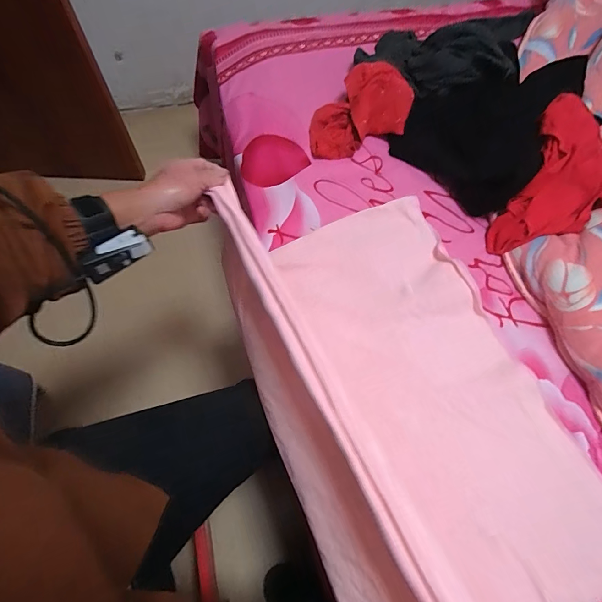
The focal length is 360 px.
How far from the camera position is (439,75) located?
76.3 cm

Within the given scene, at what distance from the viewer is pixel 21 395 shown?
2.665 ft

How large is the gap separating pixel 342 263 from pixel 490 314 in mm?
258

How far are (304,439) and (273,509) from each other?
54.5 centimetres

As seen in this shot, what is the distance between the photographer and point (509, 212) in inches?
25.94

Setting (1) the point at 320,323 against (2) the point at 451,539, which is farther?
(1) the point at 320,323

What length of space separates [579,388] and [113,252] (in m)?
0.686

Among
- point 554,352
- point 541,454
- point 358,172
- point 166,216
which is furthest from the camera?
point 358,172

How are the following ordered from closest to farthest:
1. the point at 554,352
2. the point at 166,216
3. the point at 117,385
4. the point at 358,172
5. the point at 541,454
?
the point at 166,216 → the point at 541,454 → the point at 554,352 → the point at 358,172 → the point at 117,385

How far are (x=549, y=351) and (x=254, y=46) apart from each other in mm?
920

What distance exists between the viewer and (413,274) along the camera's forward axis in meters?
0.613

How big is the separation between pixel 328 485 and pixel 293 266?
0.347m

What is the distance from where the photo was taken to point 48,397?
1018mm

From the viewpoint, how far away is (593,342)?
542 millimetres

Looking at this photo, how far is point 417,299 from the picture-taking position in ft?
1.956

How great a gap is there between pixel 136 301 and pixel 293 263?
24.69 inches

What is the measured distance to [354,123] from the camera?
728 mm

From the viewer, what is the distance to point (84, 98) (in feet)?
2.848

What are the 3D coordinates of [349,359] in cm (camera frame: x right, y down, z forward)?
(7.6, 9.2, 57.3)

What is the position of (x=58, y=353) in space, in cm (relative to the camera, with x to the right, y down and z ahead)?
(-67.7, 14.7, 102.0)

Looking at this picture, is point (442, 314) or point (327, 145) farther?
point (327, 145)

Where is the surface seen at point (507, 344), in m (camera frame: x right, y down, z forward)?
(0.329, 0.069, 0.580)
